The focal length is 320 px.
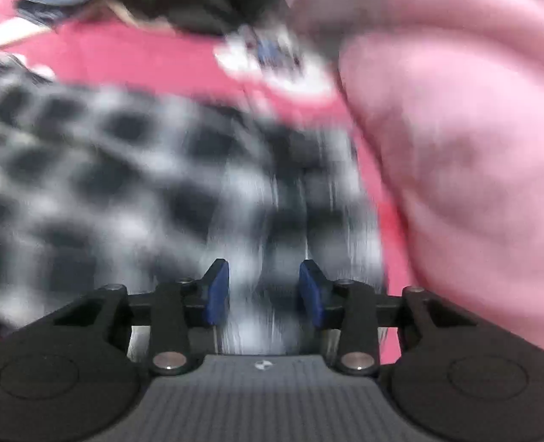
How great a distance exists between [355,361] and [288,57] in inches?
15.49

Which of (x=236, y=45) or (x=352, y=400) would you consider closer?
(x=352, y=400)

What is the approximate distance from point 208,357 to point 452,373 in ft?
0.167

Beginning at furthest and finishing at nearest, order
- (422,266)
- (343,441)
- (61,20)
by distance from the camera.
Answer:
1. (61,20)
2. (422,266)
3. (343,441)

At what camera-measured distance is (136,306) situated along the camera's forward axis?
0.086 m

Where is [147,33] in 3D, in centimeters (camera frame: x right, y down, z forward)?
(-15.9, -23.8, 33.3)

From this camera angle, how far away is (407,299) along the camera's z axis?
3.42 inches

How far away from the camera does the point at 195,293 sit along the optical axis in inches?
3.85

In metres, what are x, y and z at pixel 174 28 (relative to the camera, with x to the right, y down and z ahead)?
(-0.131, -0.257, 0.357)

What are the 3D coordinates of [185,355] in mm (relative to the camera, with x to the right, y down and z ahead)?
(-18, 29, 62)

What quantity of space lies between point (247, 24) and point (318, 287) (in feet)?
1.384

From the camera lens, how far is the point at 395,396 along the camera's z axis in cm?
4.8

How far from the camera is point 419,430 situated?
0.134ft

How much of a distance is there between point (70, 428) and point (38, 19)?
0.515 metres

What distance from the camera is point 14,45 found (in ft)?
0.862

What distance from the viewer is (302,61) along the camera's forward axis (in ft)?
1.232

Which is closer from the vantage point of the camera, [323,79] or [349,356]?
[349,356]

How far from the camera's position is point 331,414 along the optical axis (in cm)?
4.6

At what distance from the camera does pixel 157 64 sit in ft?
0.963

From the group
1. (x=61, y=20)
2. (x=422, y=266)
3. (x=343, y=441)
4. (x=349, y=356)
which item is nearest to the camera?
(x=343, y=441)

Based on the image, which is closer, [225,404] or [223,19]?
[225,404]

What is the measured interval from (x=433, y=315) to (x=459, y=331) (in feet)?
0.055

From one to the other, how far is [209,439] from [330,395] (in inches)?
0.88
